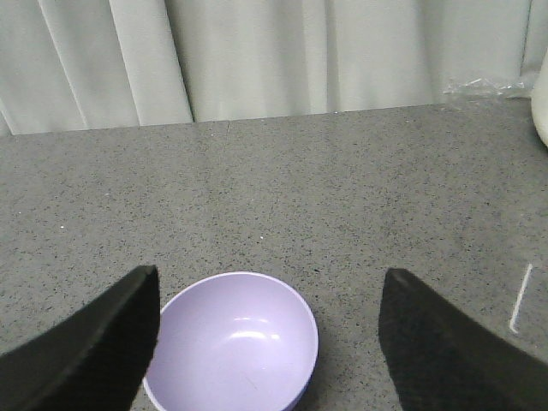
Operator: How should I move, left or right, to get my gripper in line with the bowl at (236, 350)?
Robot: From what I can see, left.
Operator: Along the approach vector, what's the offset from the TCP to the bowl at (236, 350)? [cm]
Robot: Roughly 18.9 cm.
